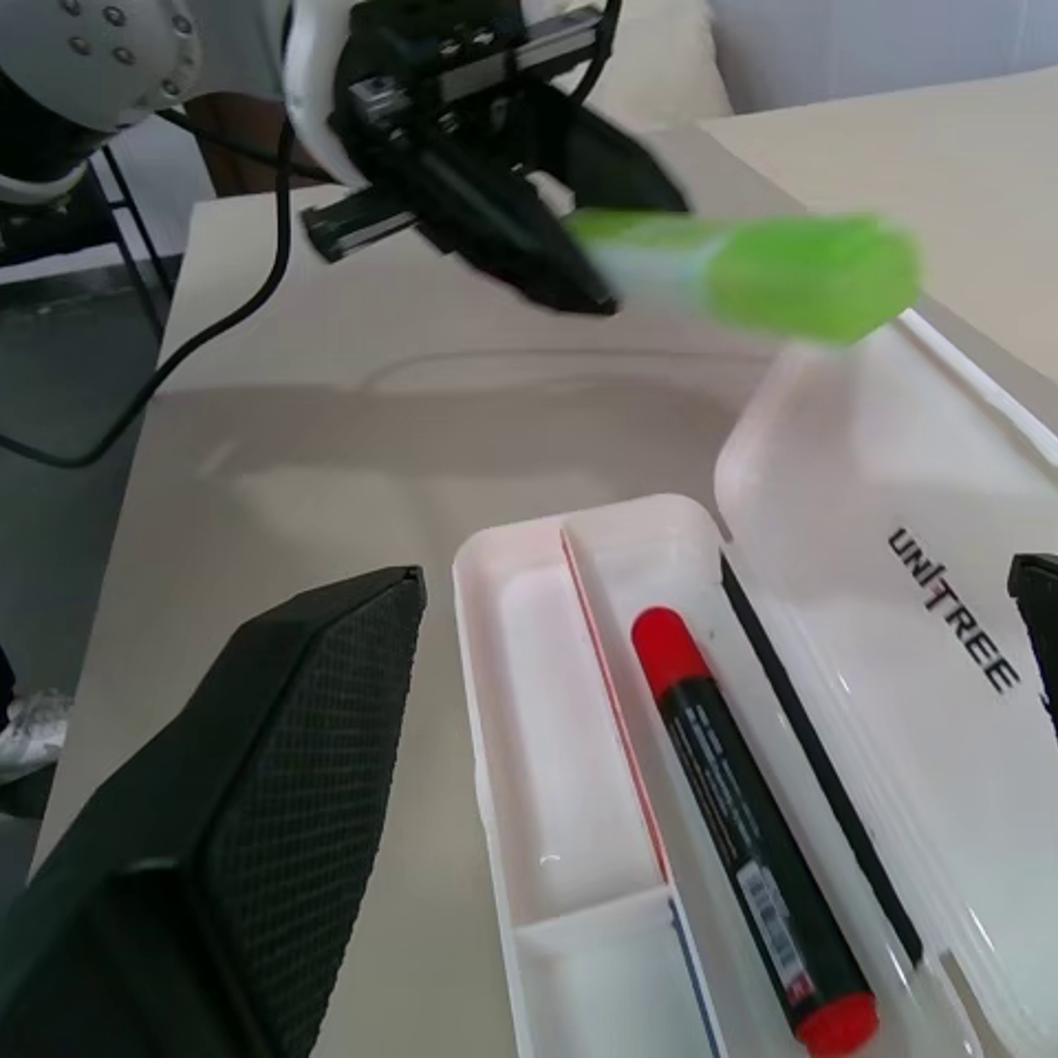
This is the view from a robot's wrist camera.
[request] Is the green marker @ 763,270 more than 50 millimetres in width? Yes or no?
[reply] No
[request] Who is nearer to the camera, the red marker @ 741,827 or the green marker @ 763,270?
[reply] Comparing how far the red marker @ 741,827 and the green marker @ 763,270 are from the camera, the nearer is the green marker.
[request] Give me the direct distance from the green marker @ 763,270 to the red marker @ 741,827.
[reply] As the crow flies, the green marker @ 763,270 to the red marker @ 741,827 is 124 millimetres.
